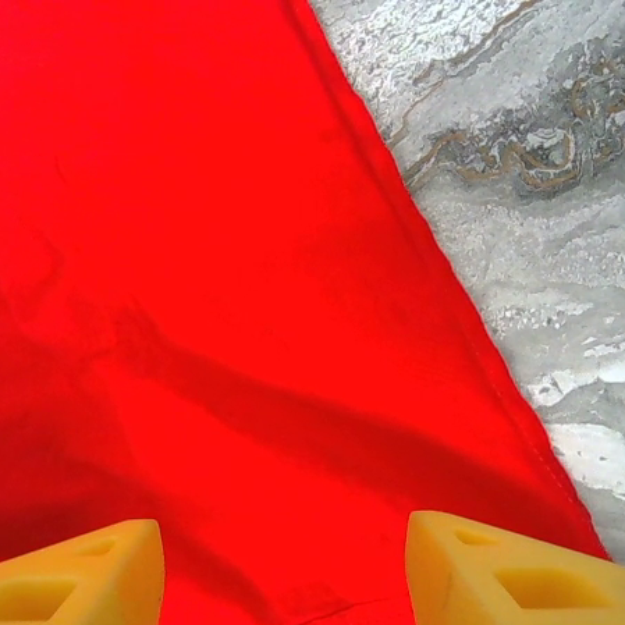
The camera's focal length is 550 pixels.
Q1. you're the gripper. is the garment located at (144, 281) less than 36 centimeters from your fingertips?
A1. yes

